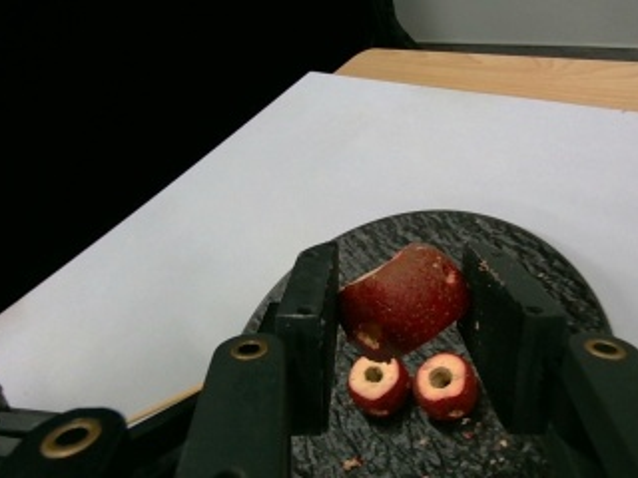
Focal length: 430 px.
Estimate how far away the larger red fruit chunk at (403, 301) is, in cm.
9.1
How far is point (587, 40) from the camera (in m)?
1.390
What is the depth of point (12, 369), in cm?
39.0
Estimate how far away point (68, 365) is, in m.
0.363
